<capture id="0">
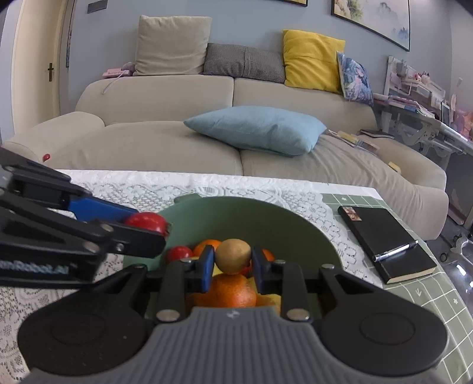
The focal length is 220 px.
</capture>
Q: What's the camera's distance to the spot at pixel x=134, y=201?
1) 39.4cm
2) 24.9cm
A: 1
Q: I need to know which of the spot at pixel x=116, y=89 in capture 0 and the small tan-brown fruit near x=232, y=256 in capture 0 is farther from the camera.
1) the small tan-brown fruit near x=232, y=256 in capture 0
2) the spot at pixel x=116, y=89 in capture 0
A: 2
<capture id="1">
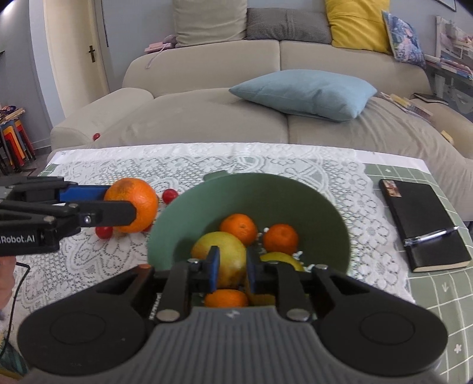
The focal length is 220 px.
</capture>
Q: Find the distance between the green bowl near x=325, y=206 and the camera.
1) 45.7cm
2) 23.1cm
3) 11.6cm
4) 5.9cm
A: 2
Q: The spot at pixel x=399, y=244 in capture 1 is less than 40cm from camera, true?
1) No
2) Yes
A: 2
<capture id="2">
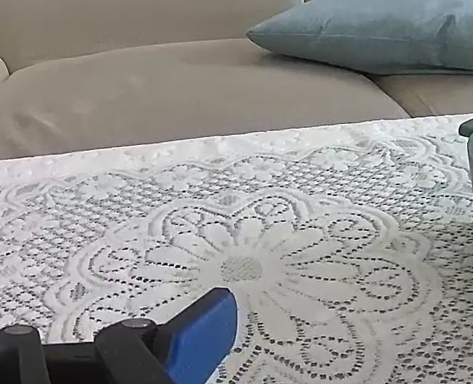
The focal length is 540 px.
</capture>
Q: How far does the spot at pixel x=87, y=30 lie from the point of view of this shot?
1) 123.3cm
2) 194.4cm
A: 1
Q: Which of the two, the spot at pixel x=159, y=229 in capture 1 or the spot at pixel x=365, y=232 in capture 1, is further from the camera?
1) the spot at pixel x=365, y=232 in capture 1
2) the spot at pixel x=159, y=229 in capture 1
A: 1
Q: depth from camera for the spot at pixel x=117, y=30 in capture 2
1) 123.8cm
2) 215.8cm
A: 1
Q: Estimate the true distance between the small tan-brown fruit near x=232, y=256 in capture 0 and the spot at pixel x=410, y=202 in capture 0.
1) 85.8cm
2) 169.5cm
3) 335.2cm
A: 1
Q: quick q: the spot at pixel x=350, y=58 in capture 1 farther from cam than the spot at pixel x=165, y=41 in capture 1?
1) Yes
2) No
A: 2
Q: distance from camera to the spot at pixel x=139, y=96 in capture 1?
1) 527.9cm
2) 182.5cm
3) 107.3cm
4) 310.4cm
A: 3
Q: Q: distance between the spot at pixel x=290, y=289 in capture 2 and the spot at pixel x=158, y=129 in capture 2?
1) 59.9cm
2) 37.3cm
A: 2
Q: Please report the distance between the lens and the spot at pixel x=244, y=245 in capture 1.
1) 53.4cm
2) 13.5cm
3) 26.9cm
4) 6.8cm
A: 3
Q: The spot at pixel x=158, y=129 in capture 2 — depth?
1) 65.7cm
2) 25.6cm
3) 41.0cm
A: 1
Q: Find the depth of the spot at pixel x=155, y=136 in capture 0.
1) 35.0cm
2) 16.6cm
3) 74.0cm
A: 3
